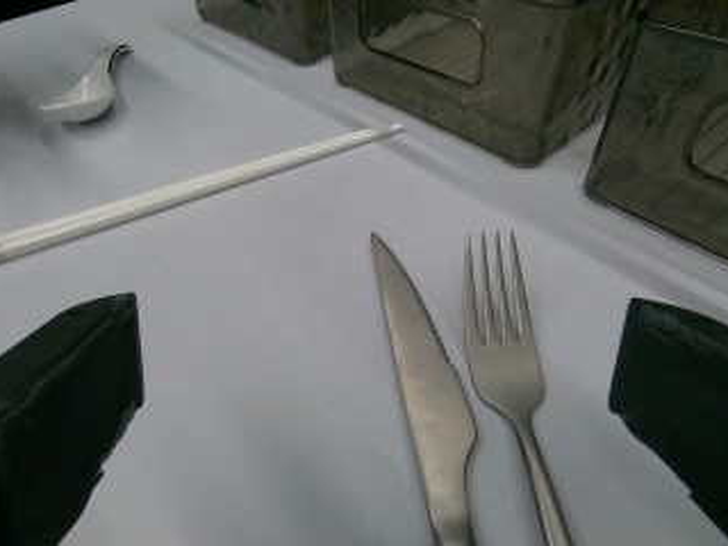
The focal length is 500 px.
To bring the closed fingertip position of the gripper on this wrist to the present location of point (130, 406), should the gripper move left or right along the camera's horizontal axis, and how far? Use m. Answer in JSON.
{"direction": "left", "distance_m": 0.039}

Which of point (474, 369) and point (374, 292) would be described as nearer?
point (474, 369)

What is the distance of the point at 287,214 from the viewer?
9.29 inches

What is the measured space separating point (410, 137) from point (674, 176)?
4.88 inches

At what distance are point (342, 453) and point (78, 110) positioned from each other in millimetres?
280

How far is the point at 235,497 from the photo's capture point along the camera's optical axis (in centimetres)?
14.9

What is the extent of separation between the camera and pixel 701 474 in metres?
0.074

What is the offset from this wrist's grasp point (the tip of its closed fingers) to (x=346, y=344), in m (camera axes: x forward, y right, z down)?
(0.072, -0.006, 0.020)

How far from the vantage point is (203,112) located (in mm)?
307

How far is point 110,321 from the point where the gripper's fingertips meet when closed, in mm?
55

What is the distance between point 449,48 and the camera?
321 mm

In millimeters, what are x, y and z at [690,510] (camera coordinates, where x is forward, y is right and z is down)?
(141, 89, 65)

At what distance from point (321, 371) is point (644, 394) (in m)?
0.113

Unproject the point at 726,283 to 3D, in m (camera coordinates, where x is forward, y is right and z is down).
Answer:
(0.193, 0.134, 0.004)

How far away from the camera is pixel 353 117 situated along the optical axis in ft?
0.949

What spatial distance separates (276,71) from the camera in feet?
1.105

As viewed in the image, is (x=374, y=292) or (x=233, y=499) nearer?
(x=233, y=499)

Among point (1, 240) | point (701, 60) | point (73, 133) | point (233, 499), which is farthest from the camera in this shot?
point (73, 133)

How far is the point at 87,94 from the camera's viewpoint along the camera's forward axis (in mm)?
312

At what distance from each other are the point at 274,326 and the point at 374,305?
40 mm

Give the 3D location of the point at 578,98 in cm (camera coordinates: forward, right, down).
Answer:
(23.9, 10.0, -8.2)

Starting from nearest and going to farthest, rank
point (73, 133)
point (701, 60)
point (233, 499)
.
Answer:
point (233, 499) < point (701, 60) < point (73, 133)

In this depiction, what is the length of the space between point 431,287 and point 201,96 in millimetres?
219

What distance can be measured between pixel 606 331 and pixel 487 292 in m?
0.042

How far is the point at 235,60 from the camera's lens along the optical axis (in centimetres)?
35.3

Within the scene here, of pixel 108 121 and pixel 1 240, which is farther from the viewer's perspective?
pixel 108 121

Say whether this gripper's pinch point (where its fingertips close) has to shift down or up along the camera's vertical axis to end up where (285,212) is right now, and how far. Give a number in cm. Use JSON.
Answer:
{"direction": "up", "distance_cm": 3.5}
